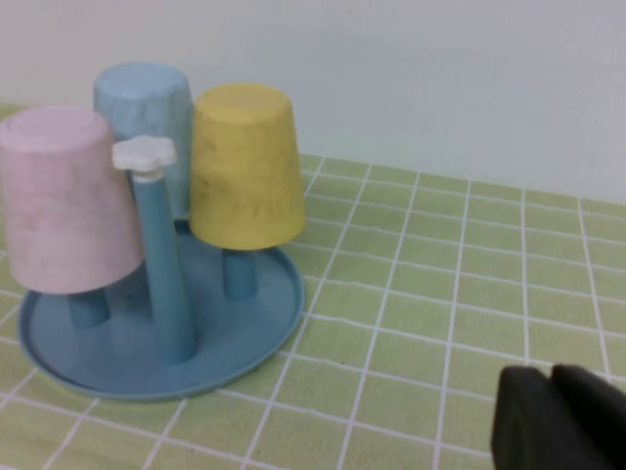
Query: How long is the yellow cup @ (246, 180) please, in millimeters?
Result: about 105mm
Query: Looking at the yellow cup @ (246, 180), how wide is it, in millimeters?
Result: about 71mm
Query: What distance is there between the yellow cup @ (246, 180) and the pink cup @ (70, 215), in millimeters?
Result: about 104mm
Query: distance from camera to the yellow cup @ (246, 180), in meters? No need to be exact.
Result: about 0.37m
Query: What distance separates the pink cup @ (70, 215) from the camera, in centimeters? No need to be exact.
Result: about 33cm
